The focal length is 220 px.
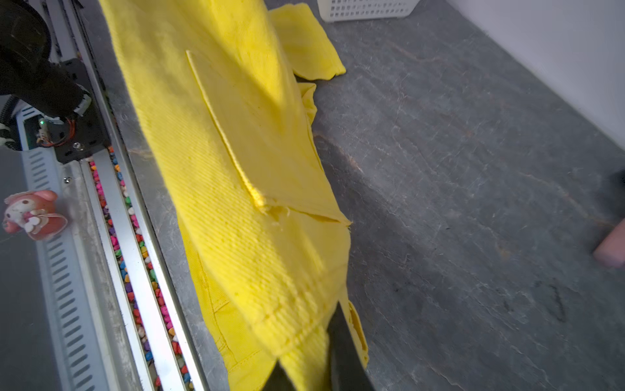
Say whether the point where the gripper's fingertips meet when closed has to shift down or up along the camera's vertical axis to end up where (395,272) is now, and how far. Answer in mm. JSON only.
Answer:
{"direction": "down", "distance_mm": 55}

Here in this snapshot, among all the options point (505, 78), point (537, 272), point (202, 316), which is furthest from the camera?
point (505, 78)

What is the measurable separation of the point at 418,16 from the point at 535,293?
51.8 cm

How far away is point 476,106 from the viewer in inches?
15.53

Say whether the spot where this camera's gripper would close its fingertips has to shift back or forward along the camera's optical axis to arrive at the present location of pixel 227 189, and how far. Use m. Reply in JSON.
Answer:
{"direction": "back", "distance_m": 0.022}

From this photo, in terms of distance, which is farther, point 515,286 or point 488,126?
point 488,126

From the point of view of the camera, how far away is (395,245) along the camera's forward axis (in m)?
0.305

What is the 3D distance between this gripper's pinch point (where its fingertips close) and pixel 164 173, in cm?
7.7

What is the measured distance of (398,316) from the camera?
27.5cm

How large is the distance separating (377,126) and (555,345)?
0.354 metres

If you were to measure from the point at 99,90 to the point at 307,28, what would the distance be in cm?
38.9

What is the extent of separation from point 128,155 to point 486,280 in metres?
0.554

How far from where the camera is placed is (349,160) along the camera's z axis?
34.9 centimetres

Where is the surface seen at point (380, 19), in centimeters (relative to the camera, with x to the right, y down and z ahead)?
(13.9, -33.7, 46.8)

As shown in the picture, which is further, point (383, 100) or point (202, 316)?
point (383, 100)

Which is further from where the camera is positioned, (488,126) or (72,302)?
(488,126)

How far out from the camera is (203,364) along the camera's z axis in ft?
0.836

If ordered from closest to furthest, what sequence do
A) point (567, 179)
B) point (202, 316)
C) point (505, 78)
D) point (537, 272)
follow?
point (202, 316) < point (537, 272) < point (567, 179) < point (505, 78)

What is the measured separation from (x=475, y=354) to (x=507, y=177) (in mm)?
248

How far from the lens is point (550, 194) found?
0.339 meters

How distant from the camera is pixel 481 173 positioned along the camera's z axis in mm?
348

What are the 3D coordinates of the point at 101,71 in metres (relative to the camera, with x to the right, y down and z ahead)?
(-0.393, -0.200, 0.401)

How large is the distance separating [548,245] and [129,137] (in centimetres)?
65.2

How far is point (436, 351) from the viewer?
26.4 centimetres

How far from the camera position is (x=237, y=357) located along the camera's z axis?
248 millimetres

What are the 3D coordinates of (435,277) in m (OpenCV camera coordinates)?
(0.161, 0.111, 0.293)

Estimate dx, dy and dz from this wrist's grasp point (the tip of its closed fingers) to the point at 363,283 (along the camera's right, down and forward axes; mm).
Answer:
(65, 67, 193)
